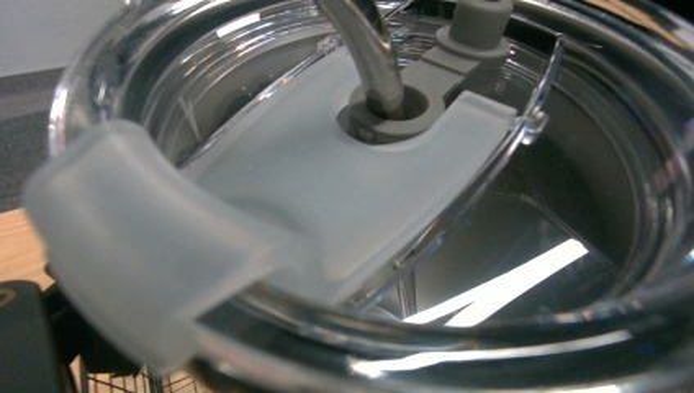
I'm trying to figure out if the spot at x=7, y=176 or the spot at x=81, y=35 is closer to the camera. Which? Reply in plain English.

Of the spot at x=7, y=176 and the spot at x=81, y=35, nearest the camera position is the spot at x=7, y=176.

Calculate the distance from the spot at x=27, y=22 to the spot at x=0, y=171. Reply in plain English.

Between the spot at x=27, y=22 and the spot at x=0, y=171, the distance is 0.53 m.

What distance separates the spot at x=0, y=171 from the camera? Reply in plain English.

From the viewpoint of this photo, the spot at x=0, y=171 is 1.08 m away.

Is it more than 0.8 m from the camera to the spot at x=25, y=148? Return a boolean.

true

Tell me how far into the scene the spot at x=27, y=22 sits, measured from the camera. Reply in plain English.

The spot at x=27, y=22 is at a depth of 1.20 m.

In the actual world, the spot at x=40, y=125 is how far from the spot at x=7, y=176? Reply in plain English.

The Euclidean distance from the spot at x=40, y=125 to the spot at x=7, y=176 measures 0.23 m.

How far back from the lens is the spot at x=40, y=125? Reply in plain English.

Seen from the camera, the spot at x=40, y=125 lies at a depth of 1.21 m.

